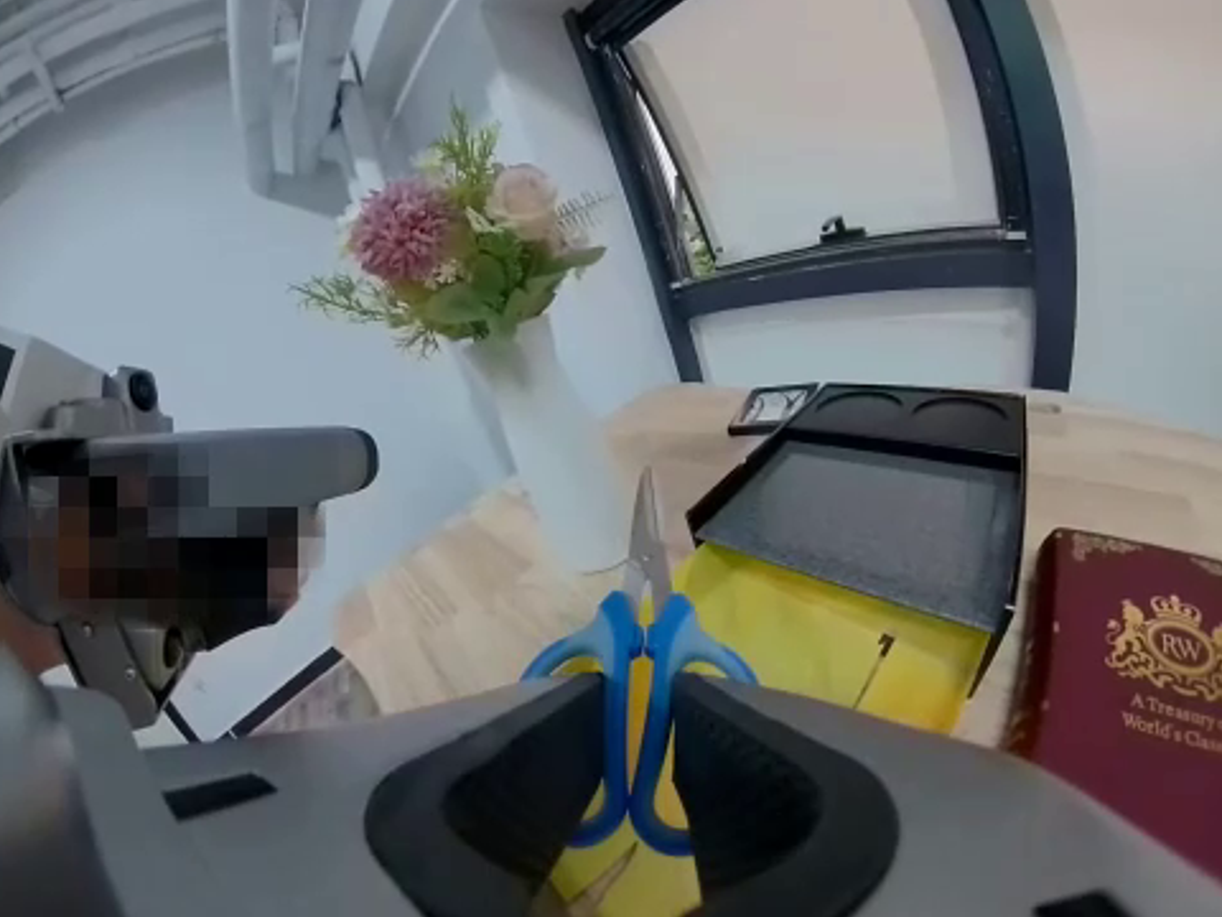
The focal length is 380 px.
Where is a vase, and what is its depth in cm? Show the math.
Pixel: (558, 441)
Opposite edges: (515, 465), (599, 428)
Size in pixels = √((599 - 515)² + (465 - 428)²) = 92 px
Real size ≈ 8.2 cm
Distance = focal length · real size / size in pixels = 380 · 8.2 / 92 = 33.9 cm
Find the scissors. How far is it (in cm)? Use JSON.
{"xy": [675, 640], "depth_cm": 12.1}
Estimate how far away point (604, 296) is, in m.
0.943
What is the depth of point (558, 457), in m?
0.323
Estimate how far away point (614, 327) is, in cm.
98.8
